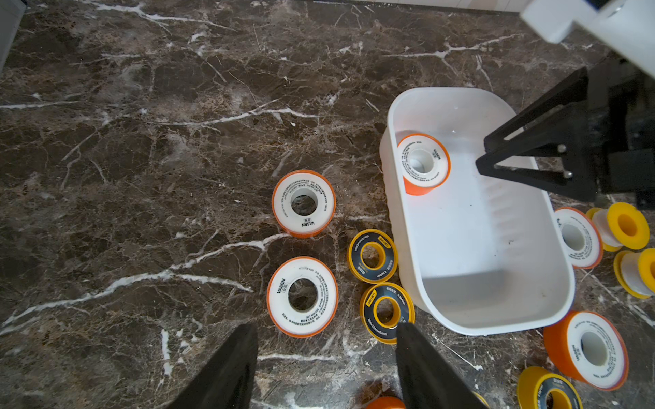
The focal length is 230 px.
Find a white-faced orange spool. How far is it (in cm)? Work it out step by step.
Position in the image: (424, 154)
Edges: (420, 133), (430, 191)
Apparent size = sqrt((430 - 420)**2 + (191 - 133)**2) = 59 px
Actual size ~ 7.2 cm
Distance from the camera = focal length * actual size / apparent size = 230 * 7.2 / 59 = 28.1 cm
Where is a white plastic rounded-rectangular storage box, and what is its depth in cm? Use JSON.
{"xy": [485, 266], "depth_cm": 28.2}
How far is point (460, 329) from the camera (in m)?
0.20
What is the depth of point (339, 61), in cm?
34.9
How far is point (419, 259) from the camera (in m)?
0.27
